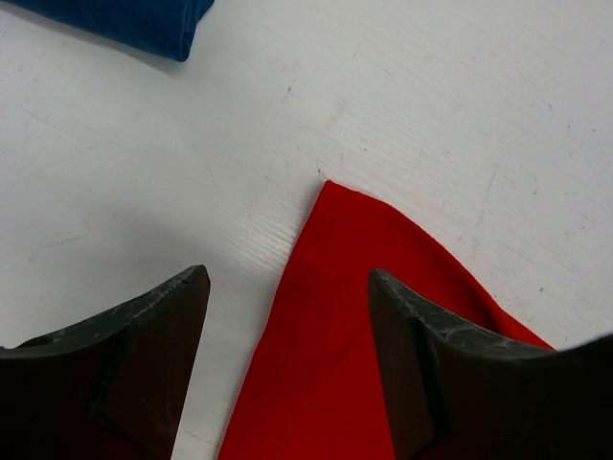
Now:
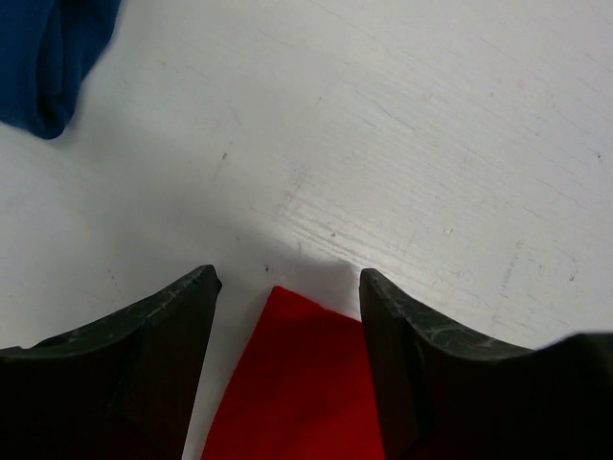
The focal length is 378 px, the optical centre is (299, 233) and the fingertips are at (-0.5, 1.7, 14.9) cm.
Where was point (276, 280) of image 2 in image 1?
[327, 178]
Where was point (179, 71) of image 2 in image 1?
[258, 29]
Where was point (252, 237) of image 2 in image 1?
[308, 147]
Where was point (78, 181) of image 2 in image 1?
[186, 101]
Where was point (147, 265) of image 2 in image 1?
[234, 163]
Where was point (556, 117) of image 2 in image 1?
[519, 77]
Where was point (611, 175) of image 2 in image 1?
[558, 120]
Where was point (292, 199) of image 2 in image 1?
[336, 123]
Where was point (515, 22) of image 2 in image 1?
[489, 10]
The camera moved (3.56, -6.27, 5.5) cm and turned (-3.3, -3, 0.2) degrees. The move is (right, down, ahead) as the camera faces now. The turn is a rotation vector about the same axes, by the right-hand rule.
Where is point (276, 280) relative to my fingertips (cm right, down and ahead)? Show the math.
Same point in image 1: (327, 178)
Lens distortion: small
With the camera's turn undone = (327, 178) rotated by (3.3, 3, -0.2) degrees = (347, 155)
Shift in y = 155 − 280 = -125 px
Pixels from centre = 155 − 233 = -78 px
Depth = (focal length × move down − pixels from centre × move ahead) / shift = (378 × (-6.27) − (-78) × 5.5) / (-125) = (-2370.06 − (-429)) / (-125) = -1941.06 / (-125) = 15.5 cm
Right of the camera = (x − centre x) × depth / focal length = (276 − 299) × 15.5 / 378 = -0.9 cm
Down from the camera = (y − centre y) × depth / focal length = (280 − 233) × 15.5 / 378 = 1.9 cm
Offset = (right, down, depth) − fingertips = (-0.9, 1.9, 15.5) − (-0.5, 1.7, 14.9) = (-0.4, 0.2, 0.6) cm
Would the fingertips close on that exact spot? yes
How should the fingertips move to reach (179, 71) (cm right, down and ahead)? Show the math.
Same point in image 1: (258, 29)
Lens distortion: small
With the camera's turn undone = (258, 29) rotated by (3.3, 3, -0.2) degrees = (276, 1)
Shift in x = 276 − 179 = 97 px
Pixels from centre = 276 − 299 = -23 px
Depth = (focal length × move right − pixels from centre × move ahead) / shift = (378 × 3.56 − (-23) × 5.5) / 97 = (1345.68 − (-126.5)) / 97 = 1472.18 / 97 = 15.2 cm
Right of the camera = (x − centre x) × depth / focal length = (179 − 299) × 15.2 / 378 = -4.8 cm
Down from the camera = (y − centre y) × depth / focal length = (71 − 233) × 15.2 / 378 = -6.5 cm
Offset = (right, down, depth) − fingertips = (-4.8, -6.5, 15.2) − (-0.5, 1.7, 14.9) = (-4.3, -8.2, 0.3) cm
Would the fingertips close on that exact spot? no
